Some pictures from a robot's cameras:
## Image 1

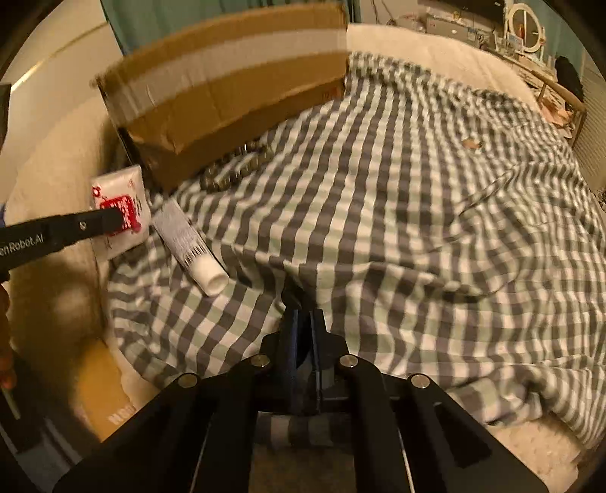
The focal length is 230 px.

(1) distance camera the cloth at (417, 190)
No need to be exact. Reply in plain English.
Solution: Maybe 17 cm.
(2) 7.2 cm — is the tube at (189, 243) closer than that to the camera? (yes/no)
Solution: no
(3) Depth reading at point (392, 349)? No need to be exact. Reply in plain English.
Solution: About 11 cm from the camera.
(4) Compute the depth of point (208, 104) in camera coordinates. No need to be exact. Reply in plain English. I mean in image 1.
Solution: Approximately 16 cm.
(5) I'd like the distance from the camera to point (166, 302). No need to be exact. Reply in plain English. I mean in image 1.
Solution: That's 15 cm.
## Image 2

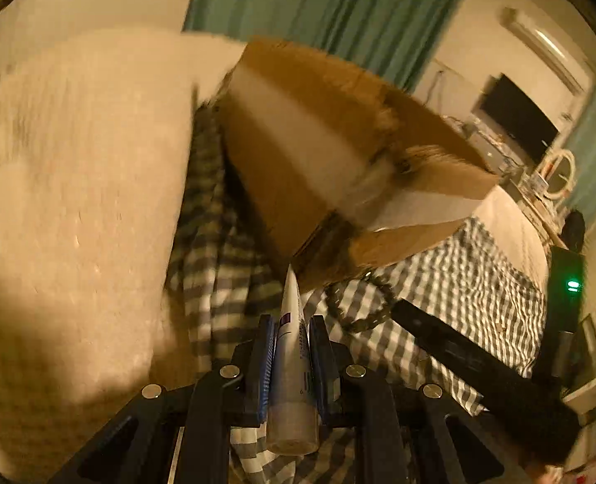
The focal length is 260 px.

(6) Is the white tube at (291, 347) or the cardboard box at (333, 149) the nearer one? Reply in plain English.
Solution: Going with the white tube.
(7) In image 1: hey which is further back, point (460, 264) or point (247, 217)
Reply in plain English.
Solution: It's point (247, 217).
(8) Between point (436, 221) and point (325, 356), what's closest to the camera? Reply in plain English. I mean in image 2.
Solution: Going with point (325, 356).
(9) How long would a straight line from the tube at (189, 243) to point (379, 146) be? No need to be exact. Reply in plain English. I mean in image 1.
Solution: About 19 cm, straight-line.
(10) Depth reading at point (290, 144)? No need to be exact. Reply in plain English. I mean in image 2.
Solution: Close to 15 cm.
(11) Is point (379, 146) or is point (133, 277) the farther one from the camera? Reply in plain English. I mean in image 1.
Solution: Point (379, 146) is the more distant one.
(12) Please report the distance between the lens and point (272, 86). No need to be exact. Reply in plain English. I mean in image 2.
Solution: 16 cm or so.
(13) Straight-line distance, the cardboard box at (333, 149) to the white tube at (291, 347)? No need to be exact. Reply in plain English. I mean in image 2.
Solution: Looks like 10 cm.
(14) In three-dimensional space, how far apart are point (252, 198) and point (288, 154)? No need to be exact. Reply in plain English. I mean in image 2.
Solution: 5 cm or so.
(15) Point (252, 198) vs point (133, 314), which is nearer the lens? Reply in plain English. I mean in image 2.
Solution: Point (133, 314) is closest.
